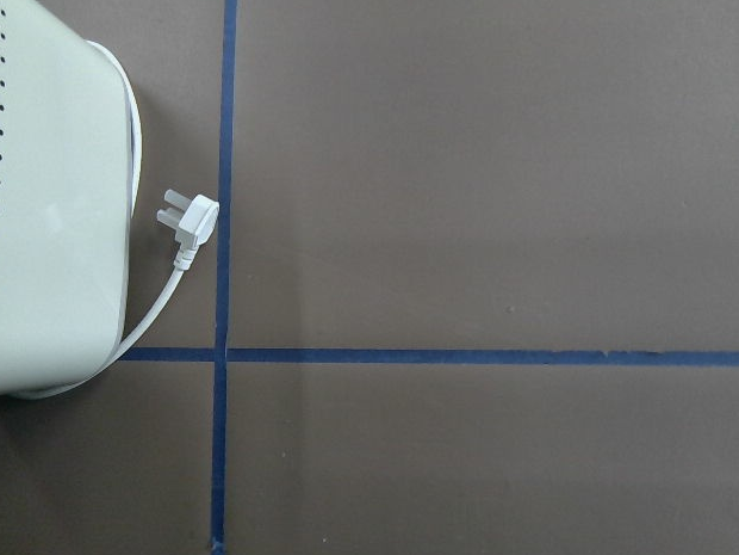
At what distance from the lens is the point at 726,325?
1.184 feet

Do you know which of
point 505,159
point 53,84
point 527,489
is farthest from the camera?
point 505,159

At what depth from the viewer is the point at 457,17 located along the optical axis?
0.407 meters

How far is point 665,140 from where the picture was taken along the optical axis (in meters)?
0.378

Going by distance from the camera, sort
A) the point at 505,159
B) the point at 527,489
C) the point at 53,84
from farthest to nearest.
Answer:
1. the point at 505,159
2. the point at 527,489
3. the point at 53,84

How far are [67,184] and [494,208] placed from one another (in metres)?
0.276

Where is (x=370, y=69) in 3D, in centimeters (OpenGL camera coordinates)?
(0.0, 15.4, -41.1)

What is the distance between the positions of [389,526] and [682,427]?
0.203 metres

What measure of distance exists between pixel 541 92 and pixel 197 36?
265mm

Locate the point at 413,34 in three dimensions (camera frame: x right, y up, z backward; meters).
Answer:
(0.032, 0.179, -0.410)

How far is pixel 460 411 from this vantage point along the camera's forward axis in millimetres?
377

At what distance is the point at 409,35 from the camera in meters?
0.410

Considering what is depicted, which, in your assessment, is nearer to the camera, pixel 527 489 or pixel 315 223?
pixel 527 489

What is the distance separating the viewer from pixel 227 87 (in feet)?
1.392

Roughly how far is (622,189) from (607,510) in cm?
21.3

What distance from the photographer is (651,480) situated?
35.7cm

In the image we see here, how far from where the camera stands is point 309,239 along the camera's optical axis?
403 millimetres

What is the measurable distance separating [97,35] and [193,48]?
0.084 meters

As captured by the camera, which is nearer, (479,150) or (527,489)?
(527,489)

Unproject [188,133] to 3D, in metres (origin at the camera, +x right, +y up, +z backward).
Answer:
(-0.138, 0.110, -0.424)

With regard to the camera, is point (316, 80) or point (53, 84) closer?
point (53, 84)

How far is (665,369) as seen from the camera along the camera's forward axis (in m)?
0.363

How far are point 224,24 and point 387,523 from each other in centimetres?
38.7
